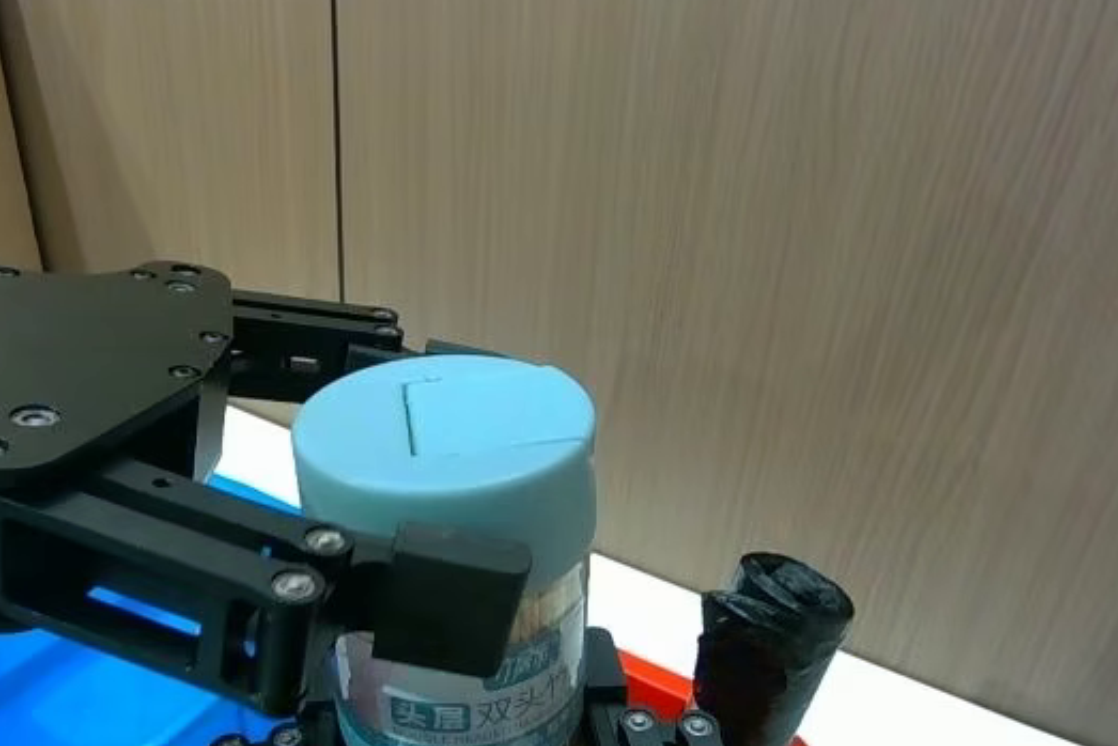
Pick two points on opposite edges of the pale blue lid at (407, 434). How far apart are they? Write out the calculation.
True span: about 4.5 cm
Edge pixels: (307, 402), (594, 494)
Apparent span = sqrt((594 - 307)^2 + (494 - 402)^2) = 301 px
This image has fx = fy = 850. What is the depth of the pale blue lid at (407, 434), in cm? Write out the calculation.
Depth = focal length * true span / apparent span = 850 * 4.5 / 301 = 12.7 cm
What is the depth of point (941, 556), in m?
0.48
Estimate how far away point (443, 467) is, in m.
0.11
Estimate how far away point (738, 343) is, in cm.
50.7
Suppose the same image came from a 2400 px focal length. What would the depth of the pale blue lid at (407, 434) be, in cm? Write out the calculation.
Depth = focal length * true span / apparent span = 2400 * 4.5 / 301 = 35.9 cm
